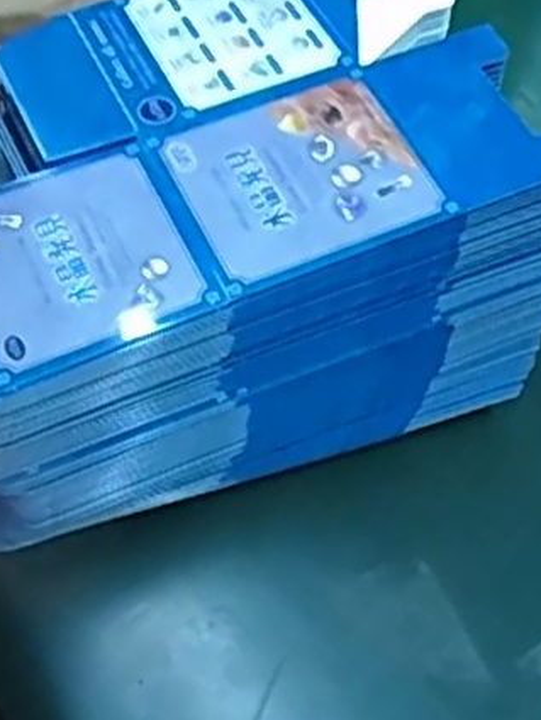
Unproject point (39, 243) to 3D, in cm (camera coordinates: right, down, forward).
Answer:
(-7.9, -4.0, 34.7)

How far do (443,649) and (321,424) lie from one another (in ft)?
0.34

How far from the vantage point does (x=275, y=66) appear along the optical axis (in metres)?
0.39

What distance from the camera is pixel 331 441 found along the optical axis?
0.42 meters

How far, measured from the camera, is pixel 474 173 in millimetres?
359

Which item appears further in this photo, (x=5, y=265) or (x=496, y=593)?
(x=496, y=593)

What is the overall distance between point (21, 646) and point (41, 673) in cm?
1.3

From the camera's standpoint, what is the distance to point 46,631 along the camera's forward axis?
0.39m

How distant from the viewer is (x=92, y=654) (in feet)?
1.27

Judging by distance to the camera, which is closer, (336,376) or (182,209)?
(182,209)

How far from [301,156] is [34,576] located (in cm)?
19.4

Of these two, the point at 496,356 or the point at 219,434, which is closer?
the point at 219,434

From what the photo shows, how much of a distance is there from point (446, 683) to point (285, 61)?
0.815ft

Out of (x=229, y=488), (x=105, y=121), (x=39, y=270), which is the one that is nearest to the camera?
(x=39, y=270)

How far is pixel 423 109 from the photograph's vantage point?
1.238 ft

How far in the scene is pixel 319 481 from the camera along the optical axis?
1.405ft

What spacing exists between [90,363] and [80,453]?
41mm

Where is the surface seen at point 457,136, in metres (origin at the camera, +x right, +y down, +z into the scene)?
(0.068, -0.081, 0.370)

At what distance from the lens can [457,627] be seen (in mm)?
395

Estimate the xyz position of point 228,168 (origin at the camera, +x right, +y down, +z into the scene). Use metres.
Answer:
(-0.015, -0.068, 0.363)

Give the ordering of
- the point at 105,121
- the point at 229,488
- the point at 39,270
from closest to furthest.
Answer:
the point at 39,270
the point at 105,121
the point at 229,488

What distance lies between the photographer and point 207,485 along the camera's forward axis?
410 millimetres

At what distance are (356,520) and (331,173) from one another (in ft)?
0.49
